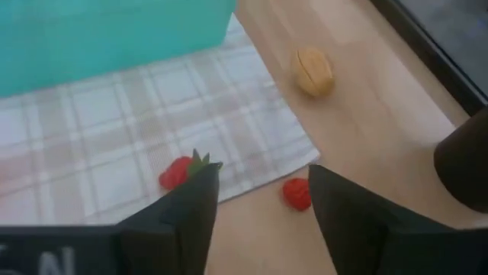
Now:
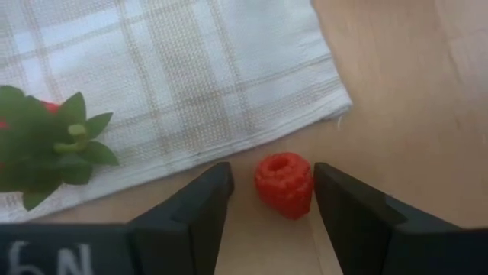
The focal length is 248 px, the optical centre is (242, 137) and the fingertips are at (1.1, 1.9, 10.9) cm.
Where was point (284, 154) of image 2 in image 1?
[294, 178]
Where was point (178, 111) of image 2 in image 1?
[243, 162]
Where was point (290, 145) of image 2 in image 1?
[295, 176]
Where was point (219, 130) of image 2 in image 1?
[262, 170]
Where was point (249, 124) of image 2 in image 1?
[275, 166]
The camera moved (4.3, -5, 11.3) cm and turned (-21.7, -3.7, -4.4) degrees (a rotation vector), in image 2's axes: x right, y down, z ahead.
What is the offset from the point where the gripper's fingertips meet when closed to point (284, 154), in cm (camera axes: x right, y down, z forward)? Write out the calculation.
Match in image 1: (294, 178)
Lens distortion: small
Without the rotation = (294, 178) rotated by (21.7, 3.7, 4.4) degrees = (312, 87)
Parallax in y = 87 - 154 = -67 px
Pixels from centre = 87 - 137 = -50 px
Depth = (focal length * move down - pixels from centre * move ahead) / parallax = (248 * (-5) - (-50) * 11.3) / (-67) = (-1240 - (-565)) / (-67) = -675 / (-67) = 10.1 cm
Right of the camera = (x - centre x) * depth / focal length = (284 - 242) * 10.1 / 248 = 1.7 cm
Down from the camera = (y - centre y) * depth / focal length = (154 - 137) * 10.1 / 248 = 0.7 cm
Offset = (right, down, depth) - fingertips = (1.7, 0.7, 10.1) - (1.1, 1.9, 10.9) = (0.6, -1.2, -0.8) cm
Would closing now pinch that exact spot? maybe
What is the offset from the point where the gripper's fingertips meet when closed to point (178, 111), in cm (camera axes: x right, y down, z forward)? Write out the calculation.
Match in image 1: (243, 162)
Lens distortion: small
Without the rotation = (243, 162) rotated by (21.7, 3.7, 4.4) degrees = (261, 67)
Parallax in x = 261 - 178 = 83 px
Pixels from centre = 261 - 242 = 19 px
Depth = (focal length * move right - pixels from centre * move ahead) / parallax = (248 * 4.3 - 19 * 11.3) / 83 = (1066.4 - 214.7) / 83 = 851.7 / 83 = 10.3 cm
Right of the camera = (x - centre x) * depth / focal length = (178 - 242) * 10.3 / 248 = -2.7 cm
Down from the camera = (y - centre y) * depth / focal length = (111 - 137) * 10.3 / 248 = -1.1 cm
Offset = (right, down, depth) - fingertips = (-2.7, -1.1, 10.3) - (1.1, 1.9, 10.9) = (-3.8, -3.0, -0.6) cm
Would closing now pinch that exact spot? no
